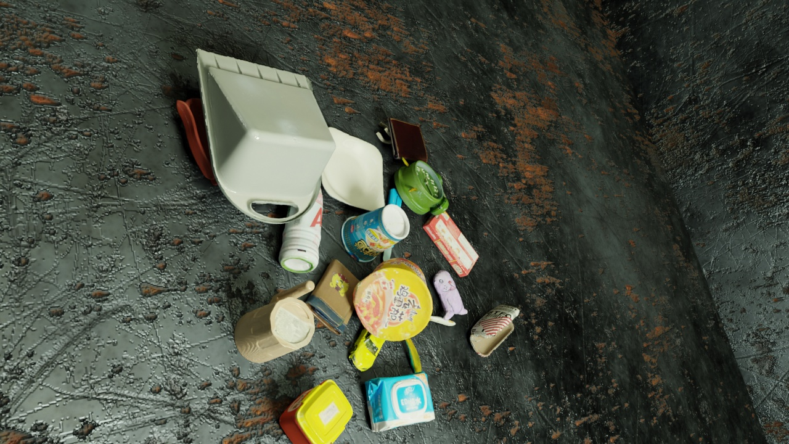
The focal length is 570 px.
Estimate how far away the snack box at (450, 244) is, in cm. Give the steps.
Edge pixels: (430, 218), (469, 272)
Physical size ≈ 15.5 cm
Apparent size = √((469 - 430)² + (272 - 218)²) = 67 px
Distance = focal length × physical size / apparent size = 570 × 15.5 / 67 = 131.9 cm
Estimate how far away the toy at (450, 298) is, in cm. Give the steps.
Edge pixels: (441, 270), (455, 314)
Physical size ≈ 10.1 cm
Apparent size = √((455 - 441)² + (314 - 270)²) = 46 px
Distance = focal length × physical size / apparent size = 570 × 10.1 / 46 = 125.2 cm
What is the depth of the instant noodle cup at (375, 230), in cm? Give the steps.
Edge pixels: (343, 245), (409, 222)
Physical size ≈ 13.5 cm
Apparent size = √((409 - 343)² + (245 - 222)²) = 70 px
Distance = focal length × physical size / apparent size = 570 × 13.5 / 70 = 109.9 cm
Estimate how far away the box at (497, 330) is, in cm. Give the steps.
Edge pixels: (474, 350), (517, 307)
Physical size ≈ 13.7 cm
Apparent size = √((517 - 474)² + (350 - 307)²) = 61 px
Distance = focal length × physical size / apparent size = 570 × 13.7 / 61 = 128.0 cm
